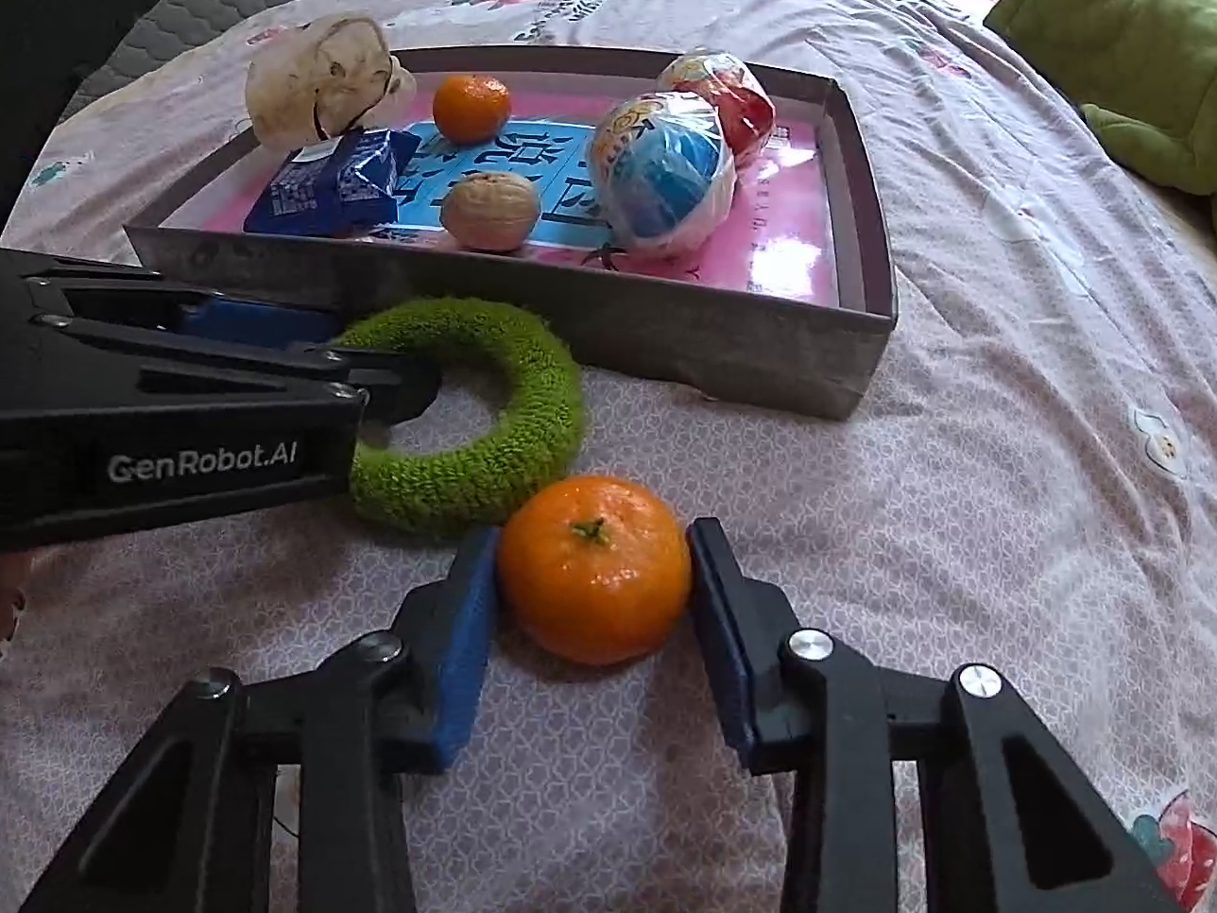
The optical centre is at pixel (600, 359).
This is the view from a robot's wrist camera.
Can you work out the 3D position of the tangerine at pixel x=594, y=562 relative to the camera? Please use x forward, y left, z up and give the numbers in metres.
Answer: [0.098, 0.000, -0.031]
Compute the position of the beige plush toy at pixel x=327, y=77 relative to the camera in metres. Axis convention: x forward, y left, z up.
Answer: [0.216, 0.123, 0.141]
